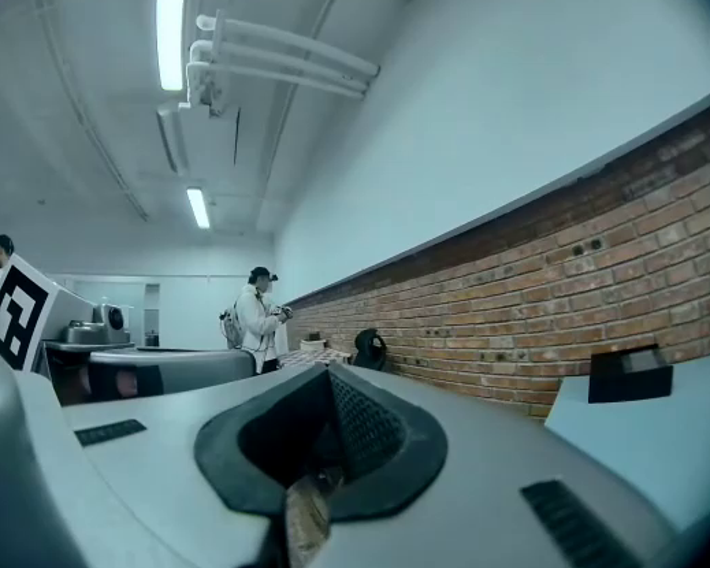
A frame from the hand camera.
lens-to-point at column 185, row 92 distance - 0.92 m
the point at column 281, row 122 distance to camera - 1.69 m
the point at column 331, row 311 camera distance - 2.25 m
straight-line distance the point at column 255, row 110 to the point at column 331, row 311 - 2.37 m
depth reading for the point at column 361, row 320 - 1.75 m
